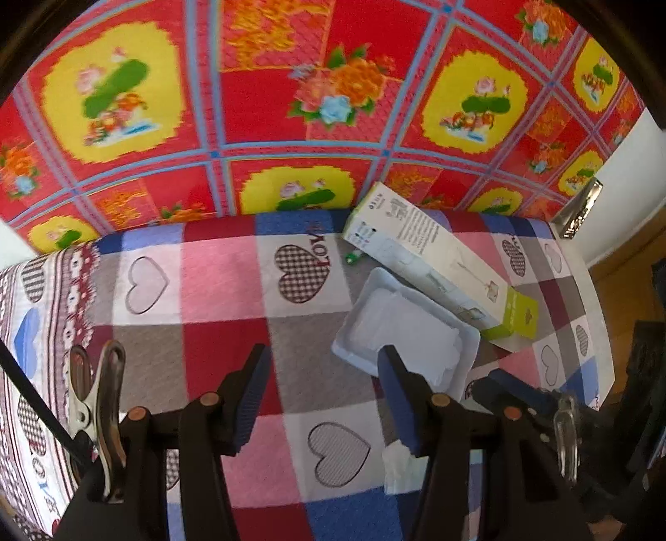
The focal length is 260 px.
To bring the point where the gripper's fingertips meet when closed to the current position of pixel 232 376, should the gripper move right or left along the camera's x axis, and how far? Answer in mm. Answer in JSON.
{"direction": "left", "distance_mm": 35}

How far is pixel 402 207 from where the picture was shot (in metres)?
0.21

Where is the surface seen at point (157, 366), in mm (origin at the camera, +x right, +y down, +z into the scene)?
(-135, 67, 171)

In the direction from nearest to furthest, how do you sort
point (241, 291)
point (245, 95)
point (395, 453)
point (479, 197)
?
1. point (245, 95)
2. point (395, 453)
3. point (241, 291)
4. point (479, 197)

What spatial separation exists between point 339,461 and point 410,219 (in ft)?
0.69

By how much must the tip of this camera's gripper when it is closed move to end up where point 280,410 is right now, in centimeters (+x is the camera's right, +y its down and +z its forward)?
(-3.1, 6.1, 4.5)

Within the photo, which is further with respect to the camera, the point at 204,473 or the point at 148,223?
the point at 148,223

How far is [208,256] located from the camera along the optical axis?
21.6cm

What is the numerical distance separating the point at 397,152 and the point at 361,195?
0.06 meters

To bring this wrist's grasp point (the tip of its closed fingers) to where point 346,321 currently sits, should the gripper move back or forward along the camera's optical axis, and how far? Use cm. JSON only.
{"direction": "forward", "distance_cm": 6.7}

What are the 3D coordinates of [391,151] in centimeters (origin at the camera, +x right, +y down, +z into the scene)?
(6.3, -12.1, 20.3)

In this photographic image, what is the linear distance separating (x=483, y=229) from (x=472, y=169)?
9.1cm

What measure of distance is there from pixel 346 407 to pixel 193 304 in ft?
0.50

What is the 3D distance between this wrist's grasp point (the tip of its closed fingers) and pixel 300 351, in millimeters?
71

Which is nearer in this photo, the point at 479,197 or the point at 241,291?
the point at 241,291

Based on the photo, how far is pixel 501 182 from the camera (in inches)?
10.03

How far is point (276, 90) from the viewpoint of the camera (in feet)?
0.44

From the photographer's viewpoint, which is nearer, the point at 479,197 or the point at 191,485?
the point at 191,485

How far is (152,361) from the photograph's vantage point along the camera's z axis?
17.1 centimetres

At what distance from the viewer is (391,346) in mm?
115

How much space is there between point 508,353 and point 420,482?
0.17 meters

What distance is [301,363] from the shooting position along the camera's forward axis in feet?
0.63

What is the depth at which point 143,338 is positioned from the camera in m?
0.18

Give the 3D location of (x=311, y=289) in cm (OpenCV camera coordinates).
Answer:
(-0.9, 0.4, 22.0)

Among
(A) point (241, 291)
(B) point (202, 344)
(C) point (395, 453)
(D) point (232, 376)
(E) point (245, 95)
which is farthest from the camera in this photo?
(A) point (241, 291)

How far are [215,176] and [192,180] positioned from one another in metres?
0.02

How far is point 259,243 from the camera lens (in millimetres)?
229
